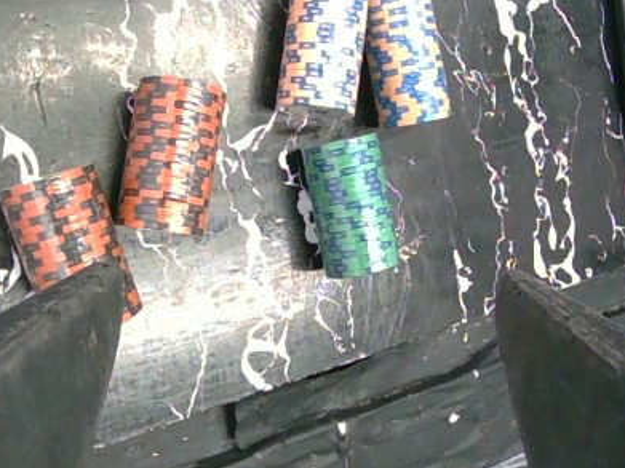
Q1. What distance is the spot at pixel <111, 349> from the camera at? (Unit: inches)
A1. 5.7

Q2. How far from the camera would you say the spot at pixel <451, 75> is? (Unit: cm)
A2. 40.8

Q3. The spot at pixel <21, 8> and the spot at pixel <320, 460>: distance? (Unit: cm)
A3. 27.1

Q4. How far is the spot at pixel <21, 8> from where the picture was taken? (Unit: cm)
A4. 29.7

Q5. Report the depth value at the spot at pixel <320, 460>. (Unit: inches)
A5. 15.1

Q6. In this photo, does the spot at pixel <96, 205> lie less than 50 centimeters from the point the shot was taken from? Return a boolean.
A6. true

